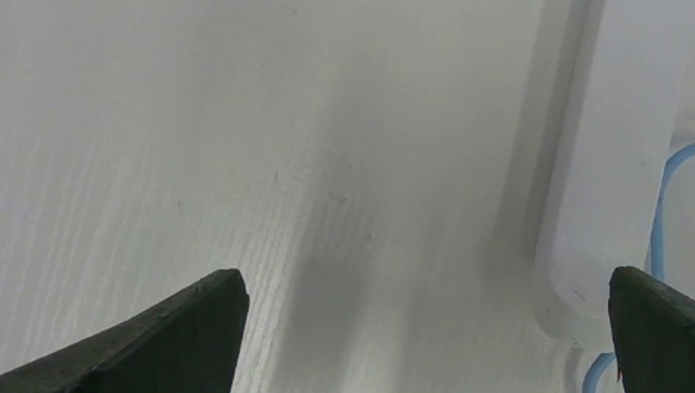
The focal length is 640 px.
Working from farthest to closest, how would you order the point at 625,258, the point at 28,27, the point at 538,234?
1. the point at 28,27
2. the point at 538,234
3. the point at 625,258

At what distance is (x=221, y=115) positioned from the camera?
21.3 cm

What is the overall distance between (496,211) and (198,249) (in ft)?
0.316

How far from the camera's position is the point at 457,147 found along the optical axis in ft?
0.670

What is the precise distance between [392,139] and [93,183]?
97 mm

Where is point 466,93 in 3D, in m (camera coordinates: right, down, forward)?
(0.039, -0.034, 0.205)

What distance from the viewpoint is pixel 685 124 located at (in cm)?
19.7

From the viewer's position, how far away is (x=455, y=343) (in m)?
0.199

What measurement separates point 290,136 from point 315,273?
45 mm

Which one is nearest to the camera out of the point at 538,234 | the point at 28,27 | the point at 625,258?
the point at 625,258

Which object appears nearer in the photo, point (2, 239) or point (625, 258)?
point (625, 258)

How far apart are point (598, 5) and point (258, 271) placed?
0.444ft

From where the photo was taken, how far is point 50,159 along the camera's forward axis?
218 millimetres

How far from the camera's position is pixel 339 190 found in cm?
20.7

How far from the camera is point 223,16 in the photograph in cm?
21.6

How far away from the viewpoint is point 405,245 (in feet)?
0.667

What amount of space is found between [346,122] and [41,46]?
4.02 inches

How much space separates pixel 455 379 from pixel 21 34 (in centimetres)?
17.9

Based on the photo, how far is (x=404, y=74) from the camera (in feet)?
0.682

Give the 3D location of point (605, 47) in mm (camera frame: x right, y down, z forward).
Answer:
(78, -45, 184)

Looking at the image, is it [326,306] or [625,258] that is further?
[326,306]

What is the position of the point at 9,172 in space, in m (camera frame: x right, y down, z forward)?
(-0.107, -0.007, 0.219)
